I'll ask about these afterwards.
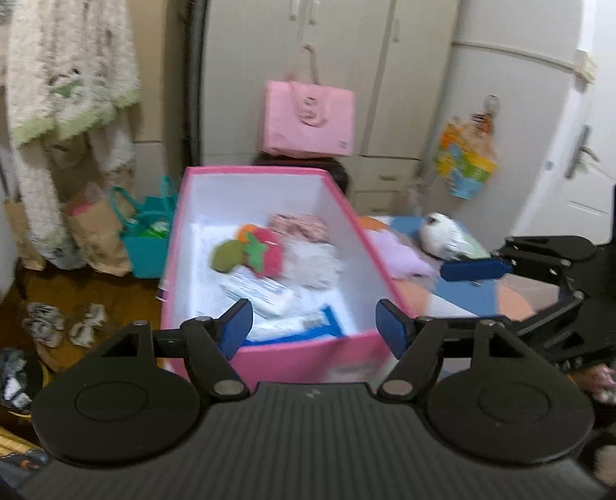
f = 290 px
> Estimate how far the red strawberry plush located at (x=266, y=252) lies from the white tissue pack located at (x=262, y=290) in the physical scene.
Around 4.6 cm, point to point.
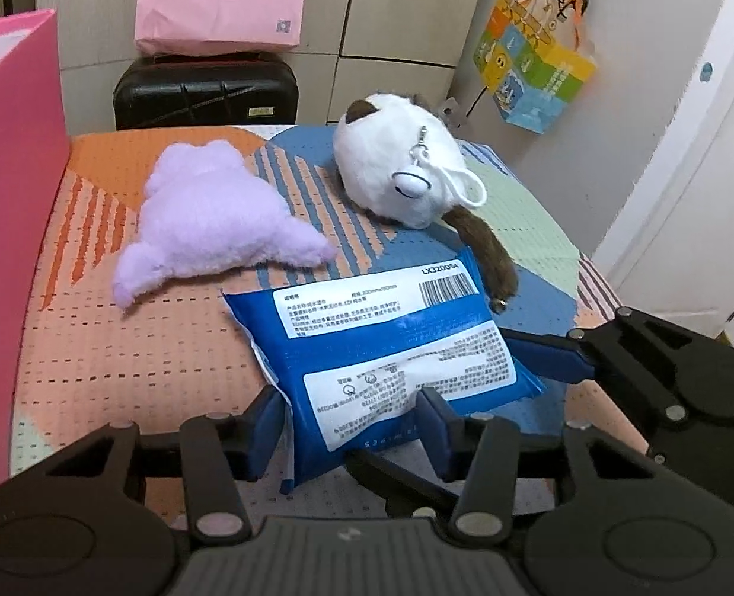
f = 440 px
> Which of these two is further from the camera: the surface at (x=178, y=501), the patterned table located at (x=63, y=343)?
The patterned table located at (x=63, y=343), by depth.
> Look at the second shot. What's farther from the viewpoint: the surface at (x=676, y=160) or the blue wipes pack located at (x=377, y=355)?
That would be the surface at (x=676, y=160).
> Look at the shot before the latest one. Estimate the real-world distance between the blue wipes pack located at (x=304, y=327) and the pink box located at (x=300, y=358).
About 9.9 cm apart.
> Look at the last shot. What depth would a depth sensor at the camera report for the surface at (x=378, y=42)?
The surface at (x=378, y=42) sits about 94.7 cm away.
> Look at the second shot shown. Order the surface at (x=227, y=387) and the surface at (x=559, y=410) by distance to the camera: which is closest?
It looks like the surface at (x=227, y=387) is nearer.
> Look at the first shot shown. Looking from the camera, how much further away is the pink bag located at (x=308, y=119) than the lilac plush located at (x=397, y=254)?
About 53.4 cm.
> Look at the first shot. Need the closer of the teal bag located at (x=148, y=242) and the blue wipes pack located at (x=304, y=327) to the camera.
The blue wipes pack, by the look of it.
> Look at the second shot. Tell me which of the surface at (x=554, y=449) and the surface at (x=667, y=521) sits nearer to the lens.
The surface at (x=667, y=521), by the look of it.
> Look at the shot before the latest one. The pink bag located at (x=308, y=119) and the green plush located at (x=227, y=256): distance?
They're about 73.4 cm apart.
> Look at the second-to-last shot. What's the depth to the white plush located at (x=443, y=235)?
It's about 44.0 cm away.
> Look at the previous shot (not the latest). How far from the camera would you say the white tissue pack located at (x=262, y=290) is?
Roughly 33.3 cm.
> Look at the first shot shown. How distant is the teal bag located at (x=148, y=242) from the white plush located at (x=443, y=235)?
I'd say 84.8 cm.
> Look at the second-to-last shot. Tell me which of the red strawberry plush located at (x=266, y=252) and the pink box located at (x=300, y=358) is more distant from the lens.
the red strawberry plush
